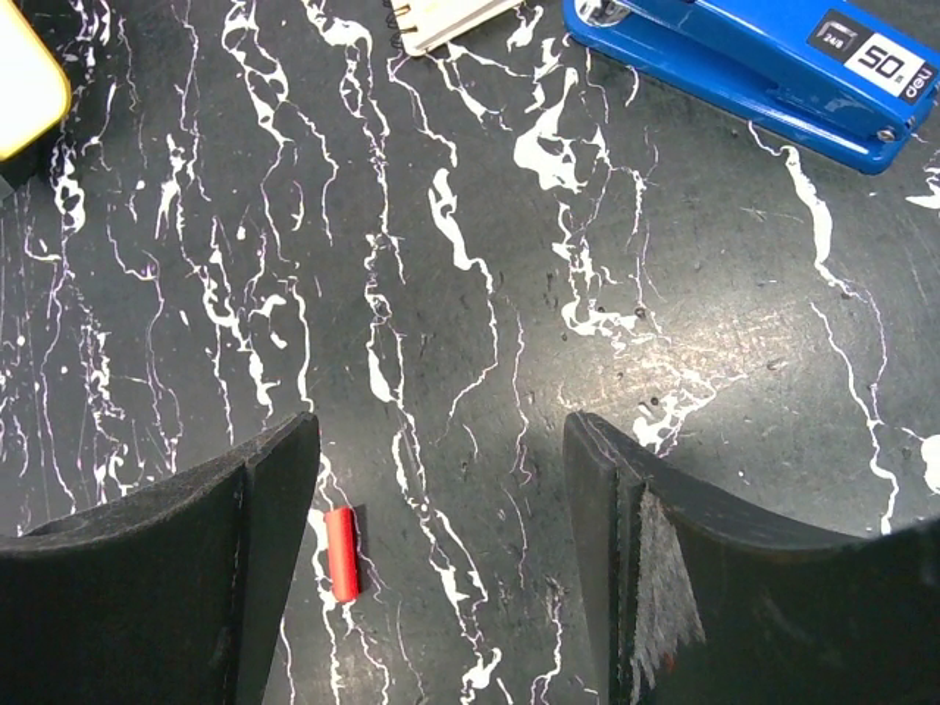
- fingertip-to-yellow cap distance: 14.3 inches
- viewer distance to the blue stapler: 7.4 inches
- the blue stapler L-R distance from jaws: right 4.9 inches
